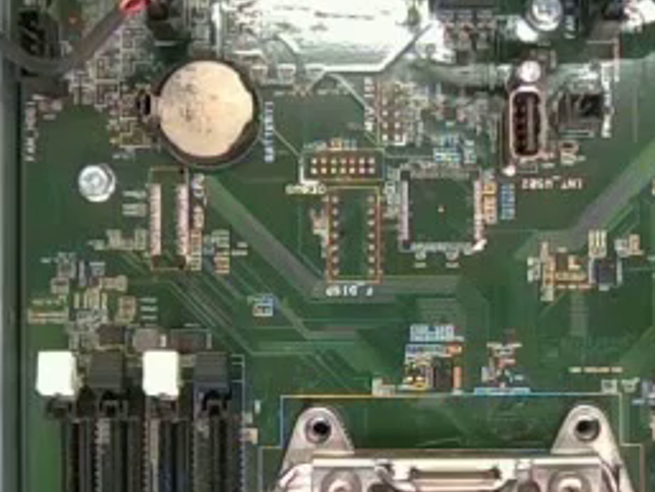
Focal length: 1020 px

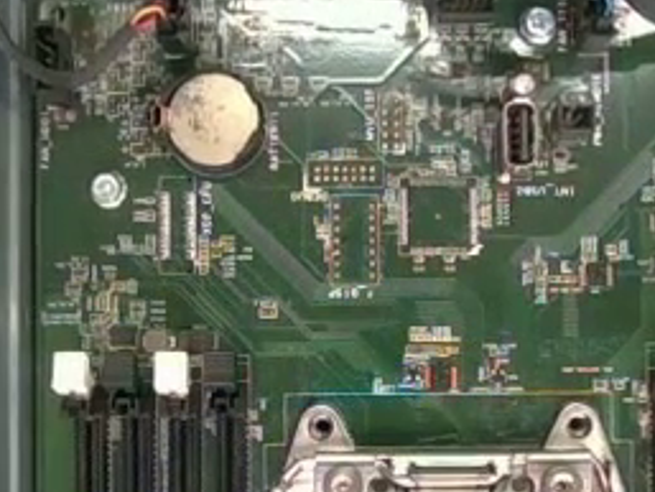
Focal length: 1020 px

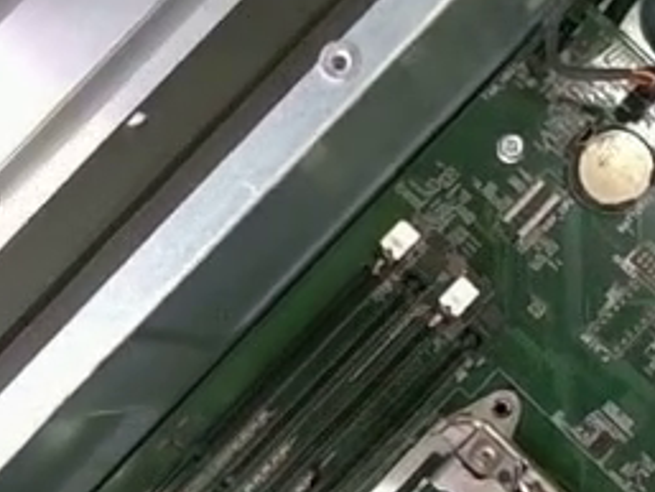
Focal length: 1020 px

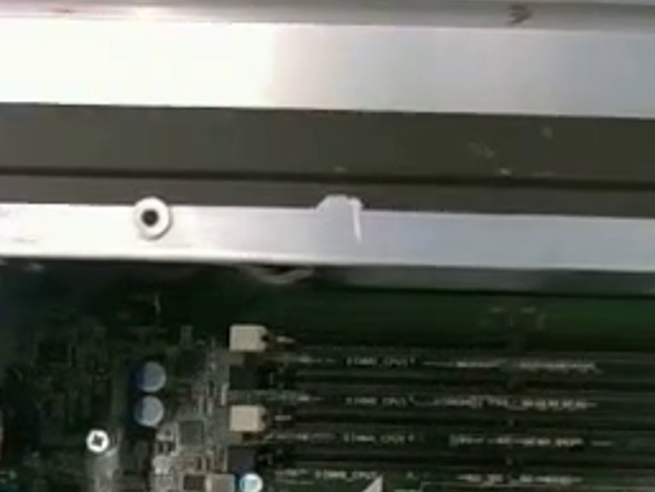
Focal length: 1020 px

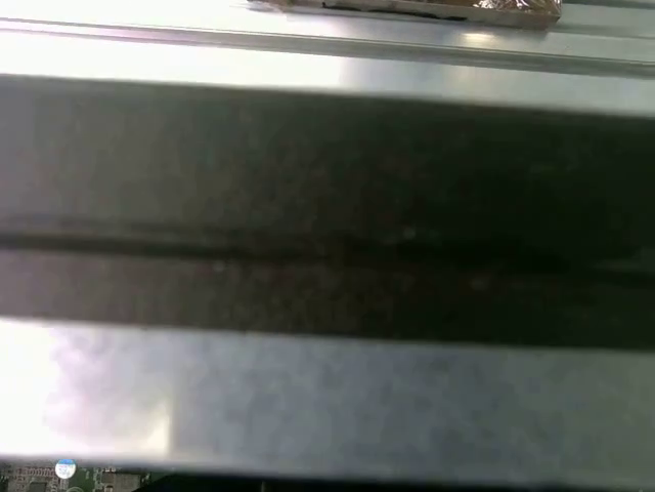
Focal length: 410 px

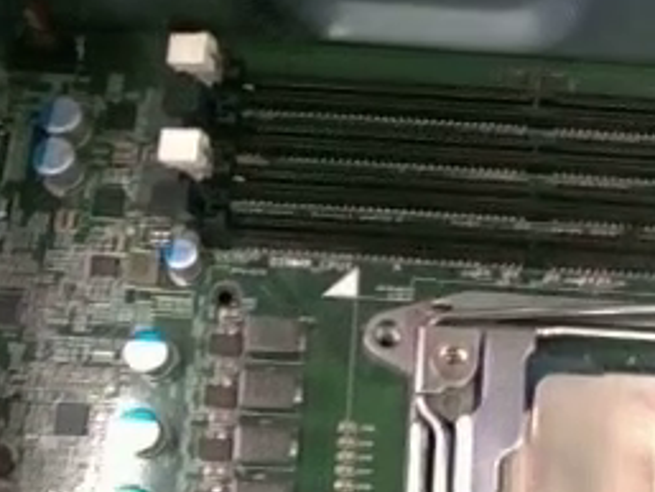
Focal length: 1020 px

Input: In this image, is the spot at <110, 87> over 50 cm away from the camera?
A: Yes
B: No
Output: B
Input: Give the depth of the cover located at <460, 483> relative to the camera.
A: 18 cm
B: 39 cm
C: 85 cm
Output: A
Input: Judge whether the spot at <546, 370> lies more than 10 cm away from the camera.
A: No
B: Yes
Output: B
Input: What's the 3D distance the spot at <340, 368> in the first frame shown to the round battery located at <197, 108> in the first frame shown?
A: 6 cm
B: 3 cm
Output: A
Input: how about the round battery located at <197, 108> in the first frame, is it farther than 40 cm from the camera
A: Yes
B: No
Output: B
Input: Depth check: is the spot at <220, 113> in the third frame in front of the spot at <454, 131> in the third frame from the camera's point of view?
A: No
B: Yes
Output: B
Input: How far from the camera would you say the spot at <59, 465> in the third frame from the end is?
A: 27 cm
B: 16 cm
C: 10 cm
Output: A
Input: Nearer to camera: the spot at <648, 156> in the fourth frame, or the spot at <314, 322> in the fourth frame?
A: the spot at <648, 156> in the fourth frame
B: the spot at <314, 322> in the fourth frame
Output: A
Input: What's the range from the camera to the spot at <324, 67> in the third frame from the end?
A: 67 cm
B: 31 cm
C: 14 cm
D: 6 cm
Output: B
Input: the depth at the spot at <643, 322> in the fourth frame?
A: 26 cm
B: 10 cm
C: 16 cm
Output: A
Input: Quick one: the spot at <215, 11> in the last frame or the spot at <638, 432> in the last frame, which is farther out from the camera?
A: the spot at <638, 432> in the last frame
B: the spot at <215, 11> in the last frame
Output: B
